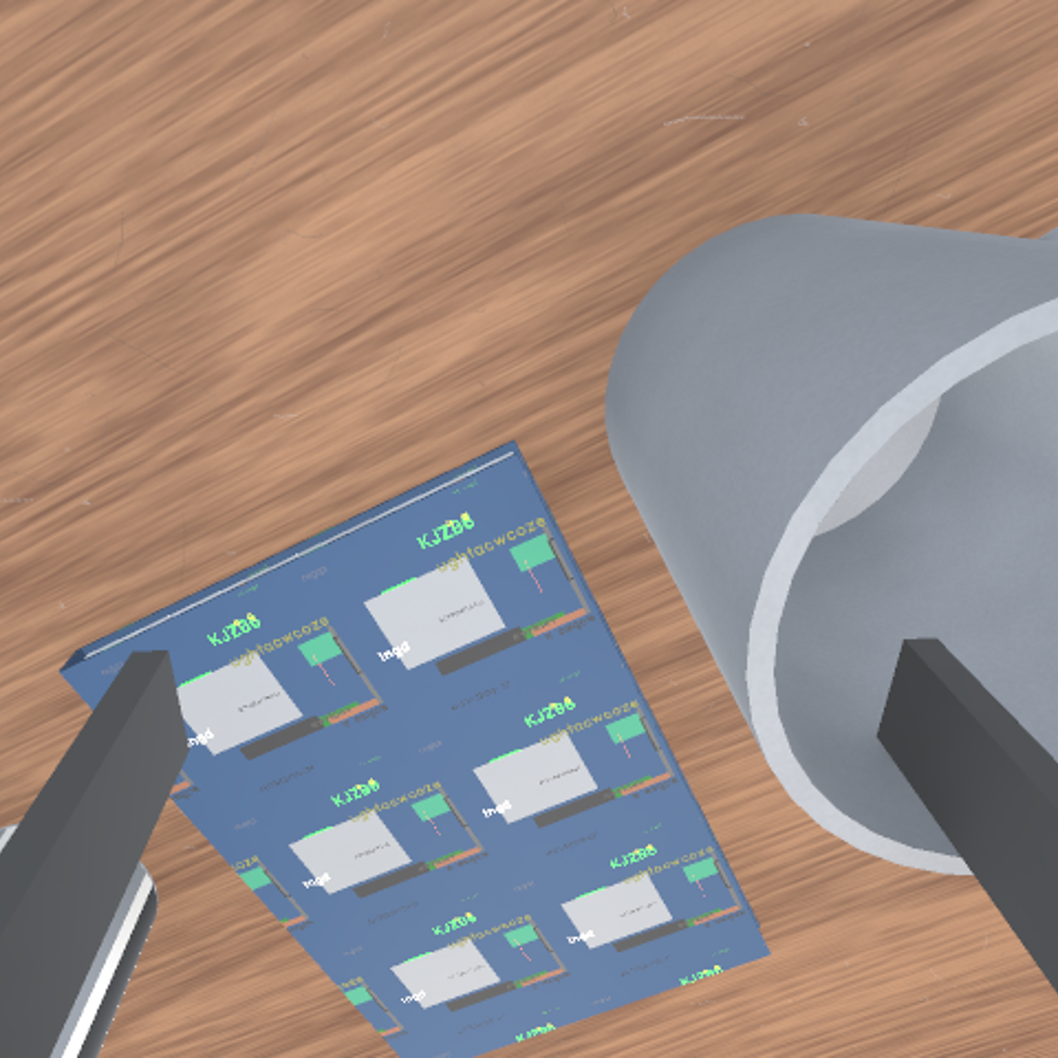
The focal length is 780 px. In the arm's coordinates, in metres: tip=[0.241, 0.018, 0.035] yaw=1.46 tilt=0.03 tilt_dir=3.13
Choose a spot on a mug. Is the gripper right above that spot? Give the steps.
Mug: at (953, 512)
Spot straight below the gripper: (514, 518)
Error right in the image: about 0.086 m
Error up in the image: about 0.007 m
Image right, in the arm's axes = (cos(yaw), sin(yaw)) = (cos(1.46), sin(1.46)) = (0.111, 0.994)
Image up, in the arm's axes = (-sin(yaw), cos(yaw)) = (-0.994, 0.111)
Move = error right * image right + error up * image up = 0.086 * (0.111, 0.994) + 0.007 * (-0.994, 0.111) = (0.003, 0.086) m
New position = tip + move = (0.241, 0.018) + (0.003, 0.086) = (0.244, 0.104) m
Distance to move = sqrt(0.003^2 + 0.086^2) = 0.086 m
Lined up (within 0.02 m)? 0.086 >= 0.02, so no
